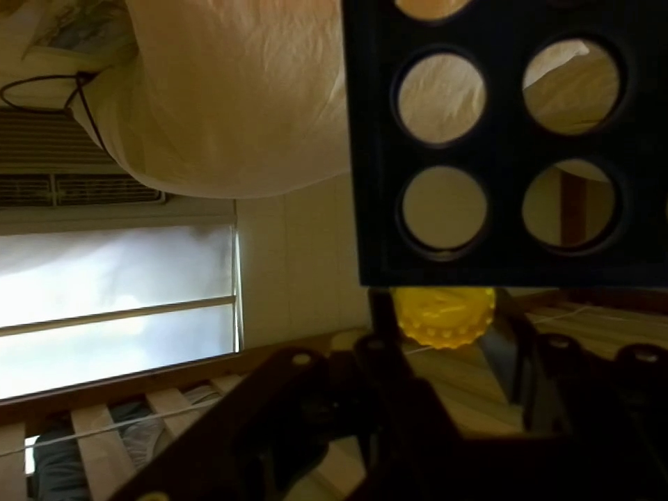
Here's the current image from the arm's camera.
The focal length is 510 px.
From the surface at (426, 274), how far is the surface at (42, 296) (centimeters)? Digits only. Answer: 113.2
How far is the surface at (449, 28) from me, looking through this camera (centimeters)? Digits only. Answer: 13.5
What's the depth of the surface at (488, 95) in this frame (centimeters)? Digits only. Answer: 13.6
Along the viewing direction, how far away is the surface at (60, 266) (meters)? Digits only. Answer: 1.092
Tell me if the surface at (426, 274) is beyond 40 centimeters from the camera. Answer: no
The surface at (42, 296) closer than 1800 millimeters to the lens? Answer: yes
